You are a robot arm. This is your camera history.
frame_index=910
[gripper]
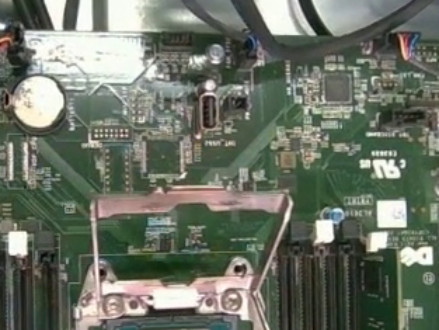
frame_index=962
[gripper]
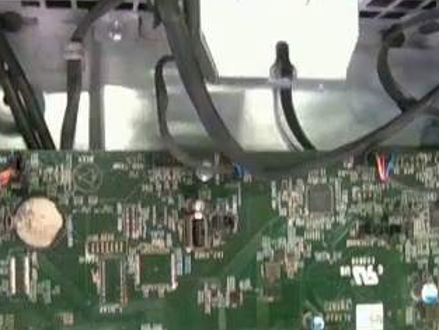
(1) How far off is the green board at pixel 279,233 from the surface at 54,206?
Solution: 10 cm or so.
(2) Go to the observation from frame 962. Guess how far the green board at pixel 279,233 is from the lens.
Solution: Roughly 25 cm.
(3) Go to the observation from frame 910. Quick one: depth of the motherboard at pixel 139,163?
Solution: That's 22 cm.
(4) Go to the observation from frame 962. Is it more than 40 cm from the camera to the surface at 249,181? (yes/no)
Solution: no
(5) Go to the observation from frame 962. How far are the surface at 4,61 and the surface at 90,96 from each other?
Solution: Looks like 4 cm.
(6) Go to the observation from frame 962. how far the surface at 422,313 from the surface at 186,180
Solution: They're about 12 cm apart.
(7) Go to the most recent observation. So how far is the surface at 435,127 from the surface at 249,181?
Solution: roughly 10 cm
